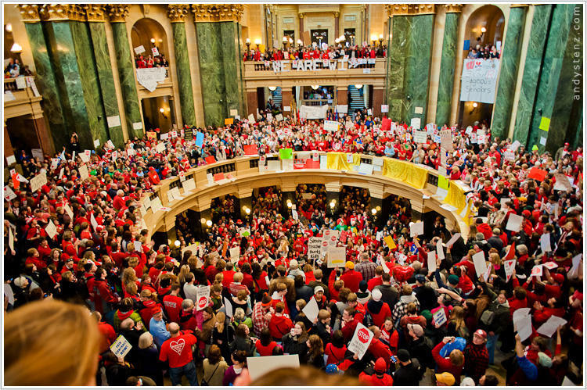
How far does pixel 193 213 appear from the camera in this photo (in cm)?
1928

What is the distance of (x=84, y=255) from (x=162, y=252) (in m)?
1.74

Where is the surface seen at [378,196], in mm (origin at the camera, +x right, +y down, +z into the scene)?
(4503, 83, 19984)

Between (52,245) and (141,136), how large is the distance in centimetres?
1209

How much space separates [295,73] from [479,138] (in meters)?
11.8

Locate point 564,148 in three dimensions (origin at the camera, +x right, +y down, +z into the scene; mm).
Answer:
(9265, -1578, 12875)

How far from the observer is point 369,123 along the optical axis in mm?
21641

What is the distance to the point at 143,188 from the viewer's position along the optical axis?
14.8 m

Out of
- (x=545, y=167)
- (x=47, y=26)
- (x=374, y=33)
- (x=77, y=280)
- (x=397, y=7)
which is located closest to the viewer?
(x=77, y=280)

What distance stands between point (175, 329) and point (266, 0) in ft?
24.3

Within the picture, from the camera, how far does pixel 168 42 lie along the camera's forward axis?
21.6 m

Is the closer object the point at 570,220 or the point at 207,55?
the point at 570,220

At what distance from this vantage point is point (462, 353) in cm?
496

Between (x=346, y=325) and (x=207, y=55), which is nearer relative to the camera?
(x=346, y=325)

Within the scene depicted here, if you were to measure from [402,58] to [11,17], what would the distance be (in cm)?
1860

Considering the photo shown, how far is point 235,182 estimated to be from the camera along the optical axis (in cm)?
1988

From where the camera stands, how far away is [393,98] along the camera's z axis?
21.8 m

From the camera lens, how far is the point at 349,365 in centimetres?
523

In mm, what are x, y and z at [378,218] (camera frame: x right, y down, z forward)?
(4669, 1291, 20719)

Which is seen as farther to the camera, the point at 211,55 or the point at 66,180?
the point at 211,55

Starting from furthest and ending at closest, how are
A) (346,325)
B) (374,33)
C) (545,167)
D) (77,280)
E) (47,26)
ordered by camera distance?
(374,33), (47,26), (545,167), (77,280), (346,325)

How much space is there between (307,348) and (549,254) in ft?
17.4

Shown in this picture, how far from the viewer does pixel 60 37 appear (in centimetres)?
1617
